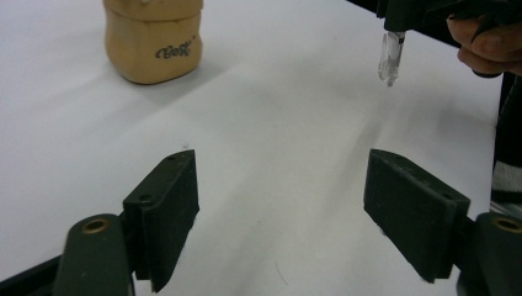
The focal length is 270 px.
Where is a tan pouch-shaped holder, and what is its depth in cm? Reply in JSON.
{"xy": [153, 40], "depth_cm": 20.9}
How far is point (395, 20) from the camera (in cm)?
16.9
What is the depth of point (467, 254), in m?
0.07
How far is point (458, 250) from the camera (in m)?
0.07
